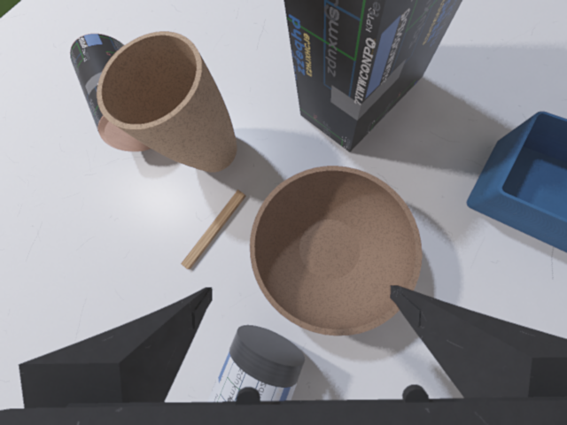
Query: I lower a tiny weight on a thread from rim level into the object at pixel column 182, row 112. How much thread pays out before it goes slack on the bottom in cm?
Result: 10.8 centimeters
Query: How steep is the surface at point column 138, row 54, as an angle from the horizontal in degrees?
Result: 90 deg
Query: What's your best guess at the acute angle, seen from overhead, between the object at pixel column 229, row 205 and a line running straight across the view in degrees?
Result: 53 deg
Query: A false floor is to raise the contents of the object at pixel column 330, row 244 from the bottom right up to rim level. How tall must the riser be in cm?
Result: 4.5 centimeters
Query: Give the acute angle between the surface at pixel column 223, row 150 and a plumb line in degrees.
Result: 10 deg
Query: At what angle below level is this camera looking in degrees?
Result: 74 deg
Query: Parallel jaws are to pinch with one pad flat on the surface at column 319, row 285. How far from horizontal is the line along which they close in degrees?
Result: 55 deg
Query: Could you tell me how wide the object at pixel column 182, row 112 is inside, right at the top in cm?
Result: 7.5 centimeters
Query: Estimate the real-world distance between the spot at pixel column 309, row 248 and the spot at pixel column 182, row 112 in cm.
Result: 15.6 centimeters
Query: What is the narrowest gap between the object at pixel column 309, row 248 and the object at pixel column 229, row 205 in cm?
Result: 4.8 centimeters
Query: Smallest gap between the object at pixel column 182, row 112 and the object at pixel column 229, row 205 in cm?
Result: 3.0 centimeters
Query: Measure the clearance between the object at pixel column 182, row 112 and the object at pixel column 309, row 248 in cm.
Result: 6.6 centimeters
